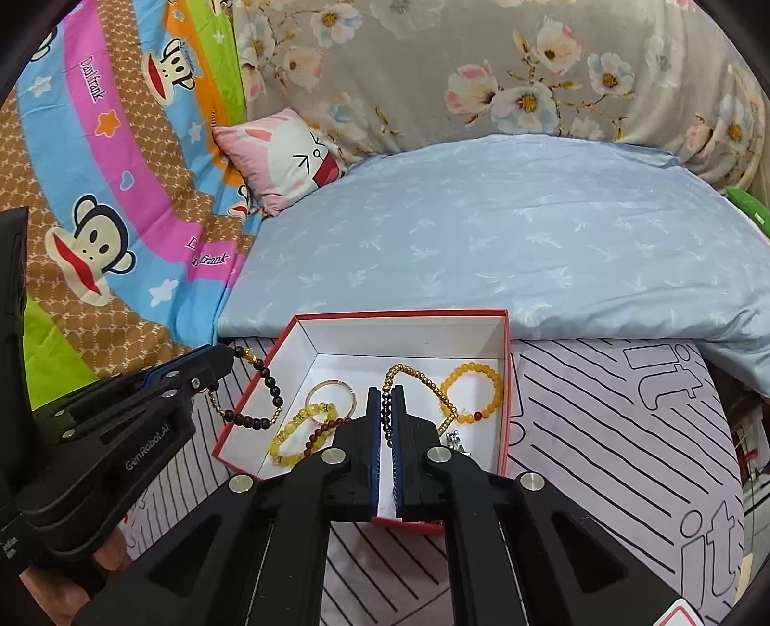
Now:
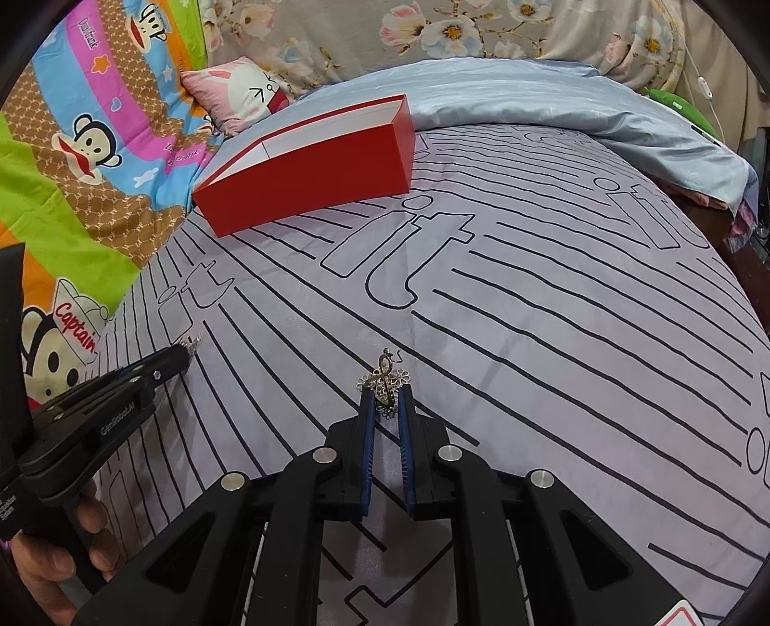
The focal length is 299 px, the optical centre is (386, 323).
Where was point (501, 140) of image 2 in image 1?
[612, 407]
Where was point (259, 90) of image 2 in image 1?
[304, 158]
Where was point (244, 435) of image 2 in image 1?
out of view
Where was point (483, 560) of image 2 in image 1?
on the gripper
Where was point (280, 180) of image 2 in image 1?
hidden
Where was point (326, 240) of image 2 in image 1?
[388, 599]
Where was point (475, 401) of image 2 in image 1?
out of view
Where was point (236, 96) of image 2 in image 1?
[277, 166]
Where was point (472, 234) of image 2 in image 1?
out of view
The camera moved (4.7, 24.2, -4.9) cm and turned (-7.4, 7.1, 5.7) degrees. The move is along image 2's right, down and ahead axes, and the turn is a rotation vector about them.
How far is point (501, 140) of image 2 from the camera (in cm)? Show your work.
Same point in image 1: (612, 407)
Lens distortion: too large to triangulate
Depth ~ 28.2 cm
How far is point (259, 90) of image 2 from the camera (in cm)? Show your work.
Same point in image 1: (304, 158)
Lens distortion: too large to triangulate
Depth ~ 73.4 cm
